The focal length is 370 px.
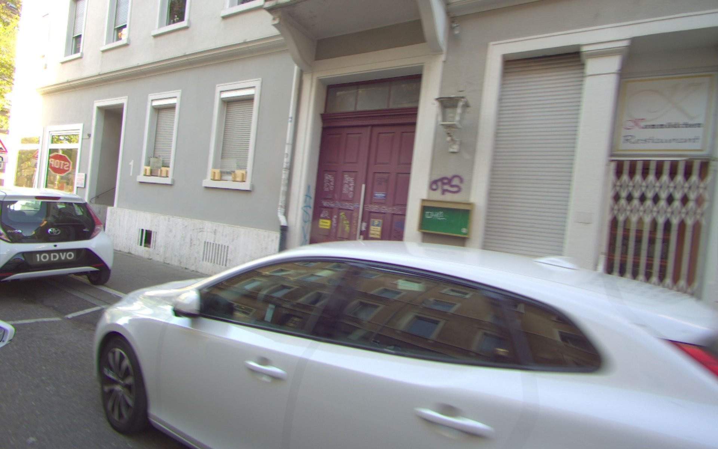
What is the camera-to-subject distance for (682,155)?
4256 millimetres

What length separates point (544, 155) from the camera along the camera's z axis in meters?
4.75

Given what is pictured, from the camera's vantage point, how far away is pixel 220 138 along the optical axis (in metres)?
7.97

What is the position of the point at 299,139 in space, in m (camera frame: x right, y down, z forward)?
(-1.09, -1.64, 6.61)

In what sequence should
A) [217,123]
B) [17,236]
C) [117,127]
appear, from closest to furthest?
1. [17,236]
2. [217,123]
3. [117,127]

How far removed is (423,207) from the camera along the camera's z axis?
5.38 m

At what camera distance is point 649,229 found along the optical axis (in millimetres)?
5014

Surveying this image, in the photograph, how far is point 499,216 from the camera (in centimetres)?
500

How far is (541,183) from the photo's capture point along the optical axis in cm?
475

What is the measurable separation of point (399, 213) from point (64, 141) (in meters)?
12.9

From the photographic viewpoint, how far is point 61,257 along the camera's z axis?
209 inches

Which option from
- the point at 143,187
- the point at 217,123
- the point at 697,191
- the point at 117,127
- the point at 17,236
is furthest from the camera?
the point at 117,127

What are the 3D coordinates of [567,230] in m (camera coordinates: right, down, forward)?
(2.57, -0.05, 4.57)

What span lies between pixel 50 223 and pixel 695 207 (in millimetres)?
8665

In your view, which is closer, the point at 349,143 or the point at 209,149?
the point at 349,143

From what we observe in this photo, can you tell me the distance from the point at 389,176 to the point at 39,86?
1406 cm

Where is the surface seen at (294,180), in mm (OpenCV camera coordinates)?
(-1190, -934, 6647)

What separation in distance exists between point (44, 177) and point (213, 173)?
8675 mm

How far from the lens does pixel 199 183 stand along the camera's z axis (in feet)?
26.6

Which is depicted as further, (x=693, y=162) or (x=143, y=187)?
(x=143, y=187)

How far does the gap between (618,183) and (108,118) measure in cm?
1271

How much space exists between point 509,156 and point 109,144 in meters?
11.4

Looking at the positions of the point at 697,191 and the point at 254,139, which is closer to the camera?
the point at 697,191
